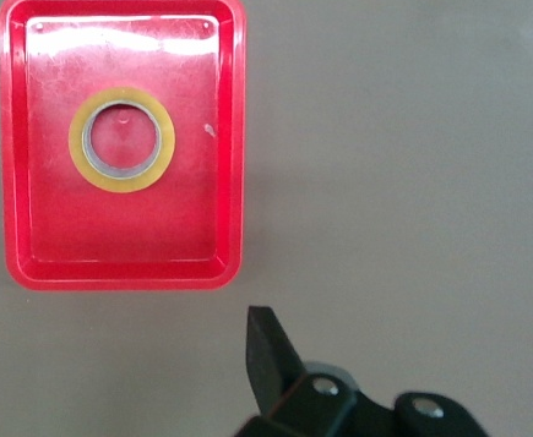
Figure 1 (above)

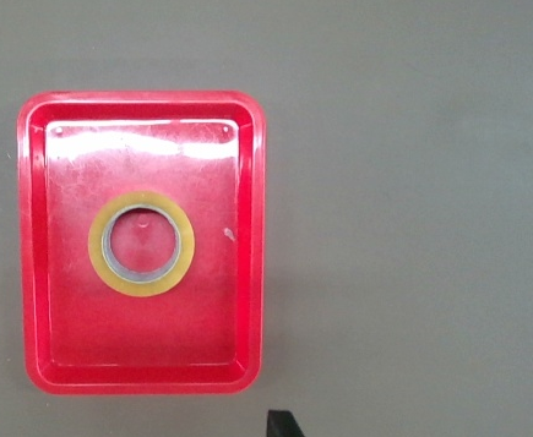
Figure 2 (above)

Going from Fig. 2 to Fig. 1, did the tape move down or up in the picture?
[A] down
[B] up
B
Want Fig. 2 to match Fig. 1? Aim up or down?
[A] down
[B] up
A
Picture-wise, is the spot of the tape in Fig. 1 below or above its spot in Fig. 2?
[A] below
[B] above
B
